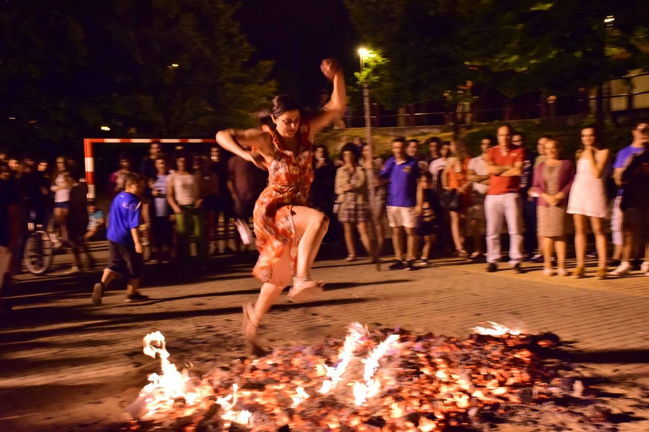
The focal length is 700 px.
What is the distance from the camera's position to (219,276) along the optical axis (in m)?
10.1

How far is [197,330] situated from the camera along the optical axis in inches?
266

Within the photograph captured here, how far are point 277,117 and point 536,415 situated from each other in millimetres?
2639

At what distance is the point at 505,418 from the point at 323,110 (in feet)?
8.46

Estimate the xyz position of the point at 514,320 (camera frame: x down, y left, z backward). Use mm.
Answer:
(987, -1795, -6617)

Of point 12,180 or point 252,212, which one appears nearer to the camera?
point 12,180

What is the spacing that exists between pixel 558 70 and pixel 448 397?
1363 cm

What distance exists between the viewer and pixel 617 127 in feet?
74.2

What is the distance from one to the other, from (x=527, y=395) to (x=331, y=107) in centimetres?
249

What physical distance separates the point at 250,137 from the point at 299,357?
173 centimetres

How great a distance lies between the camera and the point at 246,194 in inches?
428

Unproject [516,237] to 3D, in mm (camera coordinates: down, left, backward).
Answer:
(293, -2571, -9383)

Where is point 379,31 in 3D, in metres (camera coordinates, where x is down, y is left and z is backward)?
(-8.60, -2.54, -32.69)

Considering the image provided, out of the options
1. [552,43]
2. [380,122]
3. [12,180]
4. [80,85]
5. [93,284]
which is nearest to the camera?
[12,180]

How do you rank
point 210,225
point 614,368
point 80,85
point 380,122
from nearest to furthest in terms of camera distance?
point 614,368 < point 210,225 < point 80,85 < point 380,122

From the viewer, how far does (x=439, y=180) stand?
11.0 m

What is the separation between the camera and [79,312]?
7852 mm

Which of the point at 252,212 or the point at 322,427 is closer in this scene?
the point at 322,427

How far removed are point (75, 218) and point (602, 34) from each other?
38.4 feet

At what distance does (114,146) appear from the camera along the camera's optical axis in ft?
75.8

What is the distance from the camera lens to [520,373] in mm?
4777

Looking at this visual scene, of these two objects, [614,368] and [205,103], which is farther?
[205,103]

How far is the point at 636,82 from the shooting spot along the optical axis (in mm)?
25875
